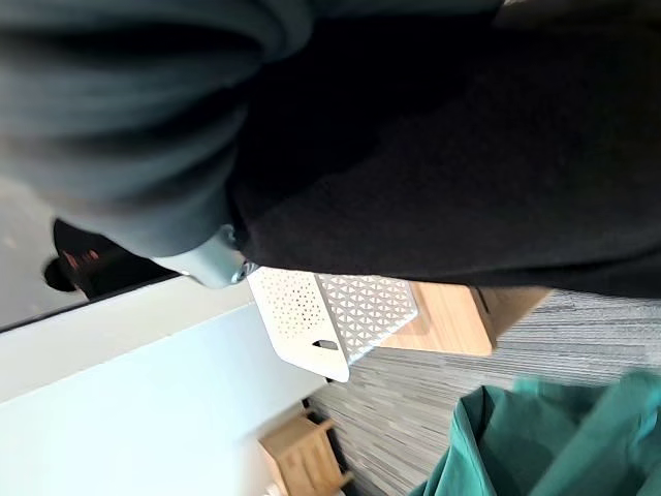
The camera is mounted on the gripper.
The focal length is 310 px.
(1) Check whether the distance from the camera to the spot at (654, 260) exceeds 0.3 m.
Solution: no
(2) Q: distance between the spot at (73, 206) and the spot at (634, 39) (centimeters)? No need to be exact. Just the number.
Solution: 17
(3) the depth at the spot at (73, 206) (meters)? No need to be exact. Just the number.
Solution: 0.08
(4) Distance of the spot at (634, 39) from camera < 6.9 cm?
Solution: no
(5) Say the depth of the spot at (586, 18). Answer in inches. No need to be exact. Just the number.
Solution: 4
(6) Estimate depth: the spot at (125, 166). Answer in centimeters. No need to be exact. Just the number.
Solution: 7
